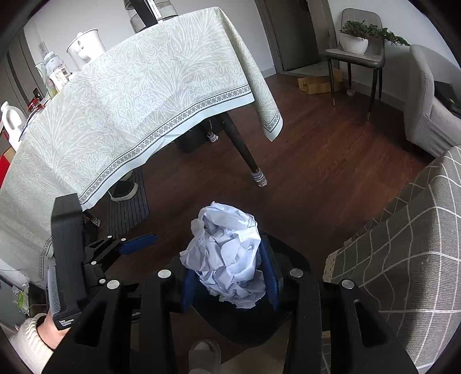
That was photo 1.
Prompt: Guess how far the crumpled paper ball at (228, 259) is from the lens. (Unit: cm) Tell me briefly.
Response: I'd say 8.6 cm.

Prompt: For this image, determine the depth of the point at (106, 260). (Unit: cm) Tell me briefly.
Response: It's roughly 16.1 cm from the lens.

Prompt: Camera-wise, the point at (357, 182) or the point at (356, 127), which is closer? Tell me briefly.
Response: The point at (357, 182) is closest.

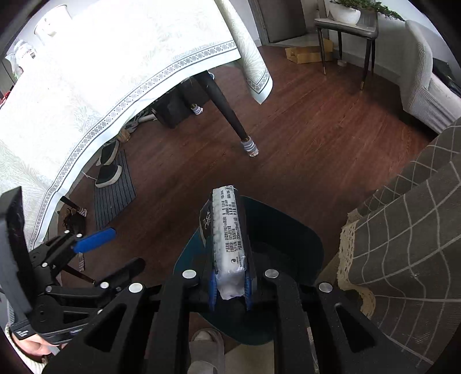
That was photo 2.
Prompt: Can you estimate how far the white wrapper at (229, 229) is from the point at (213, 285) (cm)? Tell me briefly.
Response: They're about 3.4 cm apart.

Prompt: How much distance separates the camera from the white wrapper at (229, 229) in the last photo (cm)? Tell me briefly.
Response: Close to 10.1 cm.

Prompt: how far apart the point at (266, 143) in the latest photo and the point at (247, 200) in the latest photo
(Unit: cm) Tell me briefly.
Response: 49.7 cm or so.

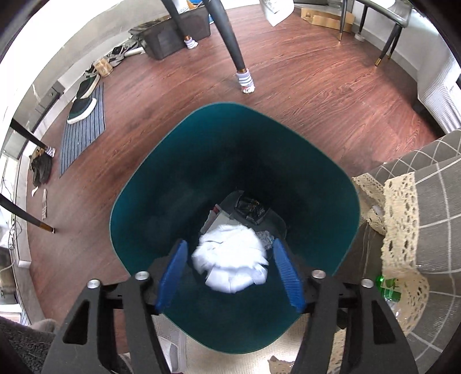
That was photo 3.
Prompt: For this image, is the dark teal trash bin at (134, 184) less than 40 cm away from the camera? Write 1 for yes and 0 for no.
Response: 1

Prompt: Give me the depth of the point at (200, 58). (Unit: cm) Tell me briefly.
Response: The depth is 65.2 cm.

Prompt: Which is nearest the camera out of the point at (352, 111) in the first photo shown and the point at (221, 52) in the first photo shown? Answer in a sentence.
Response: I'd say the point at (221, 52) in the first photo shown.

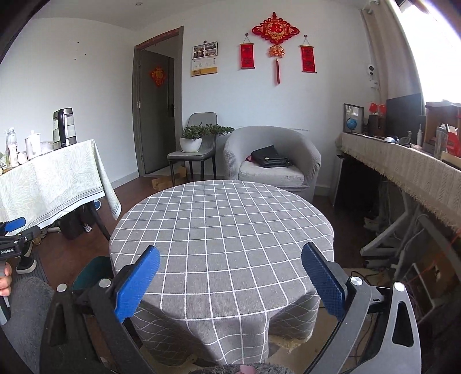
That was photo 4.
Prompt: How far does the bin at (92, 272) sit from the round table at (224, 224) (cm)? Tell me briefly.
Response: Straight line: 61.1 cm.

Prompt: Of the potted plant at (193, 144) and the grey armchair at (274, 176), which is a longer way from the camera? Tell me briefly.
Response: Probably the potted plant.

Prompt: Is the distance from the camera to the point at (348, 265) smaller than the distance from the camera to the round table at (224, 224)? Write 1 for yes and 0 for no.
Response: 0

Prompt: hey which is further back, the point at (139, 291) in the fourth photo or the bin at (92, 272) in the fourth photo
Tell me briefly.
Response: The bin at (92, 272) in the fourth photo, by depth.

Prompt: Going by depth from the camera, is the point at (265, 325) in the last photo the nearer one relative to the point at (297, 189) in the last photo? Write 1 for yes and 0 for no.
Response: 1

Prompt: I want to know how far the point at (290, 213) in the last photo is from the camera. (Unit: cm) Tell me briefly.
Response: Maybe 39.9 cm.

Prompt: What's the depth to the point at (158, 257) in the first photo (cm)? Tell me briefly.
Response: It's about 73.7 cm away.

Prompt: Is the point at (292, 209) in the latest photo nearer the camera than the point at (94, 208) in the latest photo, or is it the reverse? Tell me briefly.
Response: Closer: the point at (292, 209) in the latest photo

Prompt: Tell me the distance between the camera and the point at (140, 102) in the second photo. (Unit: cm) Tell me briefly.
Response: Its depth is about 28.7 cm.

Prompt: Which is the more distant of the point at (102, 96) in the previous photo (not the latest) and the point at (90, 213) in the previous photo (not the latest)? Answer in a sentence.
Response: I think the point at (102, 96) in the previous photo (not the latest).

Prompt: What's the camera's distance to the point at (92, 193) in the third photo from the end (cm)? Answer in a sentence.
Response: The camera is 101.6 cm from the point at (92, 193) in the third photo from the end.

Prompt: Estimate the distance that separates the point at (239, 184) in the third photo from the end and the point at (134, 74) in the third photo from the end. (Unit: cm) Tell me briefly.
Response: Approximately 52.7 cm.

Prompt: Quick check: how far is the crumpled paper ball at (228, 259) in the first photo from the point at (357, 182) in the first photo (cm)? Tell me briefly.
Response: I get 80.0 cm.

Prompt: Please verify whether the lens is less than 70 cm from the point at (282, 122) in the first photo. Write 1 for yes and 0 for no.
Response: 1

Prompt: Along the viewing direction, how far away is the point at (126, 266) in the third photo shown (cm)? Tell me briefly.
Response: I'd say 15.1 cm.

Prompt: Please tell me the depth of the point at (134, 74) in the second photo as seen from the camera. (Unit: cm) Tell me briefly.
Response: About 24.3 cm.

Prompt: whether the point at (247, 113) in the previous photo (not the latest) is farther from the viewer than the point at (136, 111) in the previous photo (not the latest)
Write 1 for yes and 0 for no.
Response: 0

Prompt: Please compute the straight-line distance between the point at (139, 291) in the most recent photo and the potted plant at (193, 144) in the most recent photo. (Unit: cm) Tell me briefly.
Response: My estimate is 166.2 cm.

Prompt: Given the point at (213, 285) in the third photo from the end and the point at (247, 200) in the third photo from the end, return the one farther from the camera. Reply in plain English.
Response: Looks like the point at (247, 200) in the third photo from the end.

